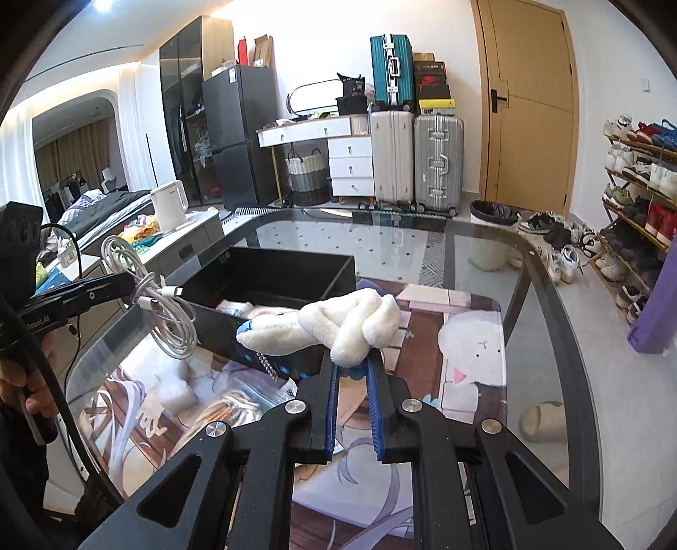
Operator: Find the distance between the white plush toy at (x=339, y=324) and the camera. Use inches.
Robot: 4.6
Operator: Need the farther of the spot at (x=416, y=89) and the spot at (x=367, y=244) from the camera.
Robot: spot at (x=416, y=89)
Operator: What is the direct line distance between the white plush toy at (x=339, y=324) and the spot at (x=367, y=77)? Use inches.
Robot: 82.6
Operator: The spot at (x=500, y=288) is less than 30 inches from camera, true? Write 1 for yes and 0 for no.
Robot: 1
Operator: How much farther off is the spot at (x=373, y=158) than the spot at (x=204, y=383)? Use inches.
Robot: 58.1
Operator: How much depth separates the spot at (x=277, y=264) from the spot at (x=367, y=77)? Use inches.
Robot: 44.7
